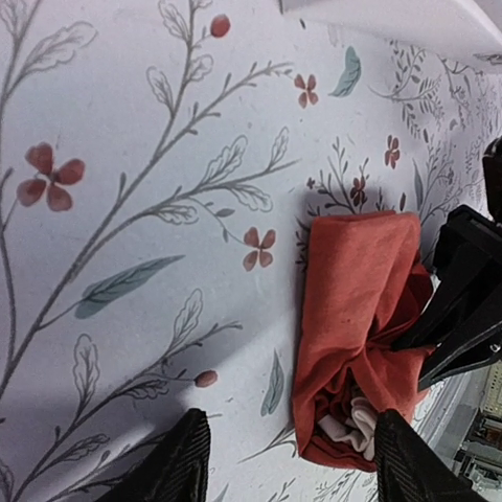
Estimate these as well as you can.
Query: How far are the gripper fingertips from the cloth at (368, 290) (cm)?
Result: approx. 5.8 cm
